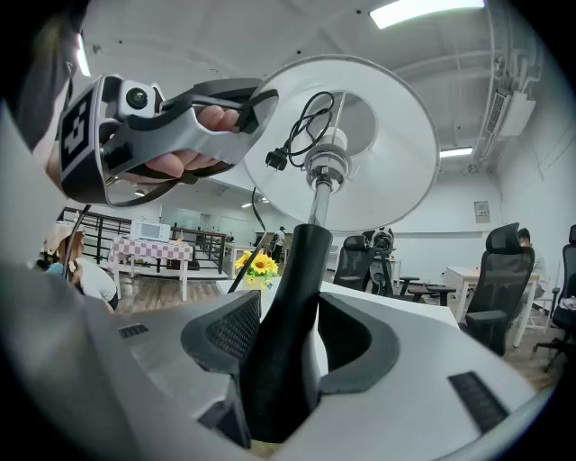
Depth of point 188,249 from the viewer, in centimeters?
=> approx. 155.2 centimeters
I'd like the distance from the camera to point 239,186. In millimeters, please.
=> approx. 3354 millimeters
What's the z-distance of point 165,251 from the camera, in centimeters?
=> approx. 134.6 centimeters
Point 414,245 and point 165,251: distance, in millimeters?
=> approx. 5226 millimeters
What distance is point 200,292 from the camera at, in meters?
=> approx. 1.908 meters
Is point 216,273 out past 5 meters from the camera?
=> no
